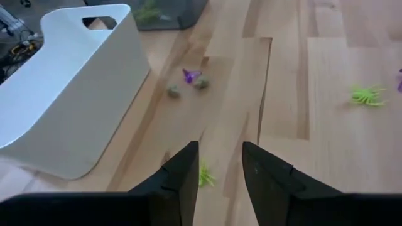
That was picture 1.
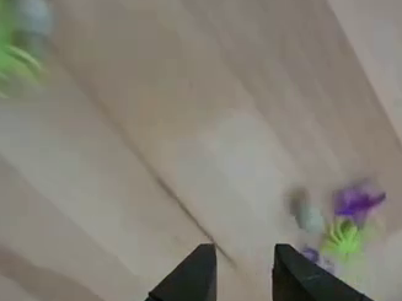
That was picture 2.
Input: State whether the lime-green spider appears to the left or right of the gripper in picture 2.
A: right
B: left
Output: A
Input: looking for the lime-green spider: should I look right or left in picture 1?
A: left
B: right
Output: B
